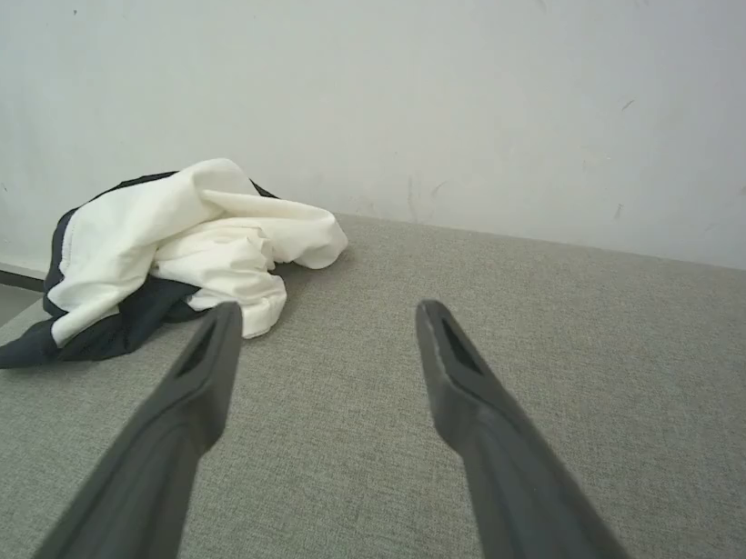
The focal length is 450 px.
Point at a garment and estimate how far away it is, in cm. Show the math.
Pixel: (172, 245)
Opposite edges: (141, 178), (162, 322)
Size in the image = sqrt((162 - 141)^2 + (322 - 178)^2) = 146 px
Actual size: about 10.8 cm
Distance = focal length * actual size / size in the image = 450 * 10.8 / 146 = 33.3 cm
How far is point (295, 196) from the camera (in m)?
0.706
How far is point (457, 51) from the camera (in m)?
0.531
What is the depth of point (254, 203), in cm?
34.7
